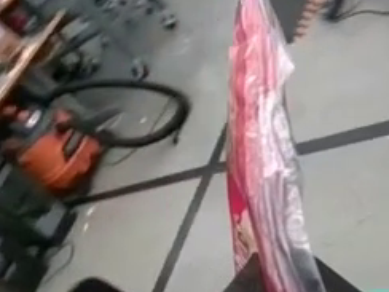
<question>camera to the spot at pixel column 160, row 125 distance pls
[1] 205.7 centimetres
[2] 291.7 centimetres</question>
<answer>[2] 291.7 centimetres</answer>
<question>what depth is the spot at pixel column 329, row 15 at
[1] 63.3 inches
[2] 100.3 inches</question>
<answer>[2] 100.3 inches</answer>
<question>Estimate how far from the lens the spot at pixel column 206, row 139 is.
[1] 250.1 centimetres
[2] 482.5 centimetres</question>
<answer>[1] 250.1 centimetres</answer>
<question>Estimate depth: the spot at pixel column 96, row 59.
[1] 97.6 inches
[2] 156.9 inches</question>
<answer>[2] 156.9 inches</answer>
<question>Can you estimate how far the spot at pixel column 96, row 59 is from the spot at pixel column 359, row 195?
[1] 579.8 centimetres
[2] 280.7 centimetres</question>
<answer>[2] 280.7 centimetres</answer>
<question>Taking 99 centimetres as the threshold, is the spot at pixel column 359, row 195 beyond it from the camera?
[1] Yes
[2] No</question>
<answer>[1] Yes</answer>
